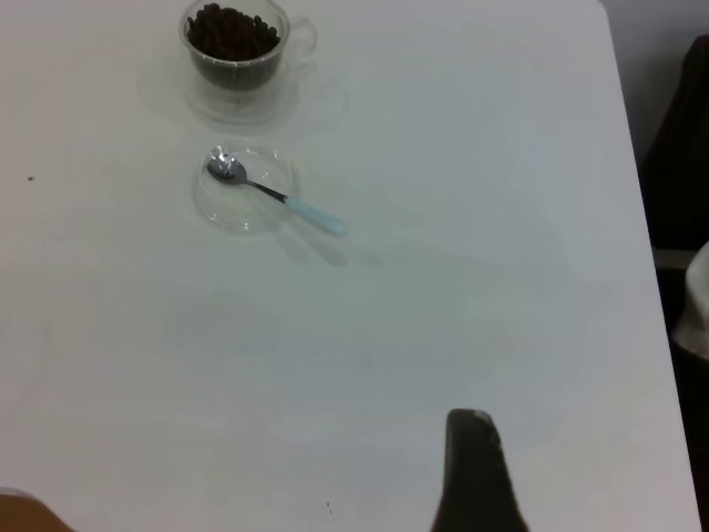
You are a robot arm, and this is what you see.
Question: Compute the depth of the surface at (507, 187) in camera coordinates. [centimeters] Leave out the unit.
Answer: 58.7

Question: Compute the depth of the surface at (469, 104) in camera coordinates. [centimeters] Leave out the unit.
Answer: 63.2

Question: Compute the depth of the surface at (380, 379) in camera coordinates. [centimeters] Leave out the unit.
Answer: 48.9

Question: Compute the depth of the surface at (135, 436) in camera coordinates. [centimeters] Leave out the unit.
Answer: 45.2

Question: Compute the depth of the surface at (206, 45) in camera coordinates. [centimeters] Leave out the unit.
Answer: 54.0

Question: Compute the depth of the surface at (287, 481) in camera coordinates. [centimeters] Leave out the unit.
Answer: 44.7

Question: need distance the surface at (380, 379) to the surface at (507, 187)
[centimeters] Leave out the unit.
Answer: 21.4

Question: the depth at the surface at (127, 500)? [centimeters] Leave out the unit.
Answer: 43.2

